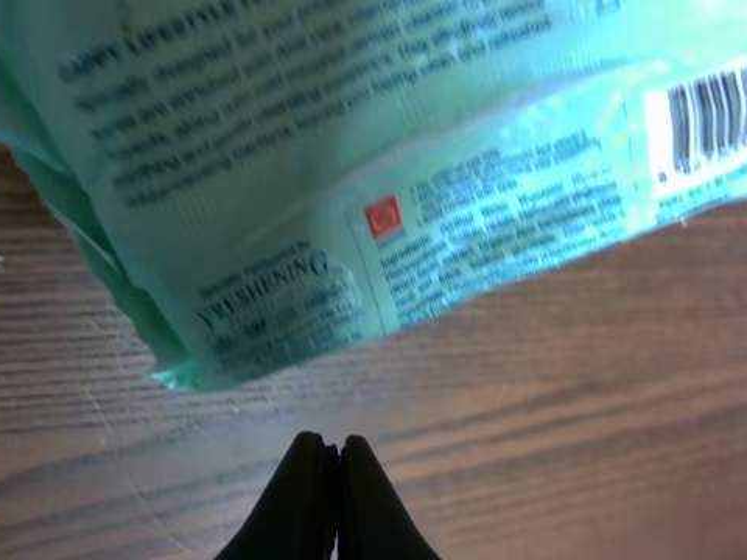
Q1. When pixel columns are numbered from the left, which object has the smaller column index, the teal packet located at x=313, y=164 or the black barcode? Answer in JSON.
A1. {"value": "the teal packet"}

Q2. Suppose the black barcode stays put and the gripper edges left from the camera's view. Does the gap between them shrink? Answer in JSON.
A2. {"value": "no"}

